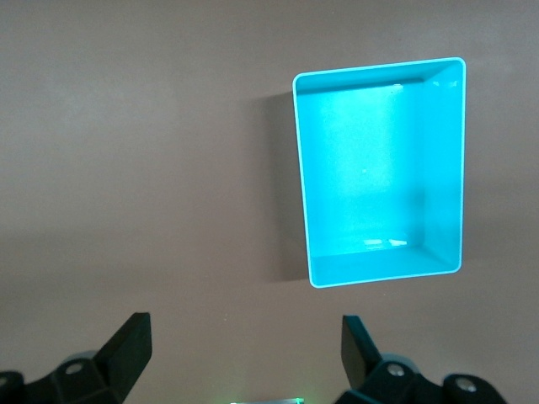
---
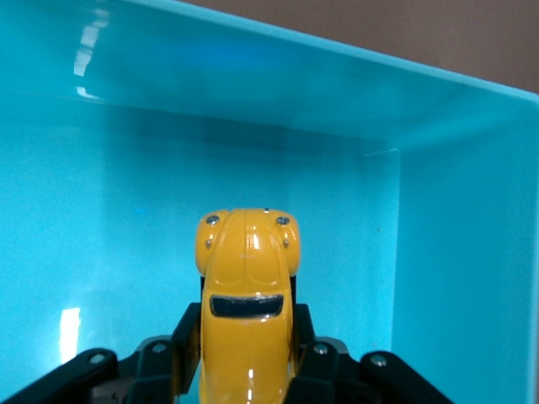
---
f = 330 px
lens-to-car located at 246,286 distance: 0.135 meters.
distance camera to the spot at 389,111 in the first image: 0.556 meters.
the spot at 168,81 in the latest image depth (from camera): 0.164 meters.
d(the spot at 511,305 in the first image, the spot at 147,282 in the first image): 0.713 meters.
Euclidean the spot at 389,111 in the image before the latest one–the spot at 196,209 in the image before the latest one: 0.379 meters.
